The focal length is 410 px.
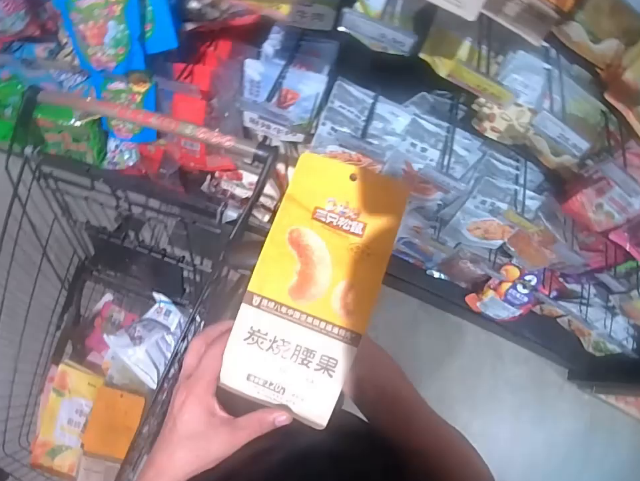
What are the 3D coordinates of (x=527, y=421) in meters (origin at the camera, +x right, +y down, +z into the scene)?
(0.883, 0.673, 1.407)

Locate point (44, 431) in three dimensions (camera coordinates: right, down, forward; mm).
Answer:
(-578, 391, 656)

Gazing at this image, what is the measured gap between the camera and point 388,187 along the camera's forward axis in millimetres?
379

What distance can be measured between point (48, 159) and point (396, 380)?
1330 millimetres

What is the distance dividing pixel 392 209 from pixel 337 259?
7.1 centimetres

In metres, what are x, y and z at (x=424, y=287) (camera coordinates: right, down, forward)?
(0.369, 0.153, 1.409)

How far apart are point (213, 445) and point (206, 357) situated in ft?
0.27

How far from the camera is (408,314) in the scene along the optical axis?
4.943ft

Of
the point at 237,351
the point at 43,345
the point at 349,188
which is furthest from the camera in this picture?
the point at 43,345

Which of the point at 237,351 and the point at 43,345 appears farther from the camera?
the point at 43,345

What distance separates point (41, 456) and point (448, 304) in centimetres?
131.3

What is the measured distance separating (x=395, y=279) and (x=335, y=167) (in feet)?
3.65

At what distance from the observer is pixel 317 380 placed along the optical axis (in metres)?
0.34

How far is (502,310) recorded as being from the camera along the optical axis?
4.084 feet

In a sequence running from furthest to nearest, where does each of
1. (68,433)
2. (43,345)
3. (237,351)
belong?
(43,345), (68,433), (237,351)

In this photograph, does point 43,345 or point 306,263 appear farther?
point 43,345

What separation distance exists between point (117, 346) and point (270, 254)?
617 mm

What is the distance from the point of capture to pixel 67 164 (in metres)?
1.23

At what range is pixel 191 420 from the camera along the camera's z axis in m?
0.31

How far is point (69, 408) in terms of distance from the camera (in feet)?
2.26

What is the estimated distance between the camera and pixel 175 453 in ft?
0.99

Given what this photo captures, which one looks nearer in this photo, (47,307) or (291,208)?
(291,208)

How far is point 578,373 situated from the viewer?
1.45 m
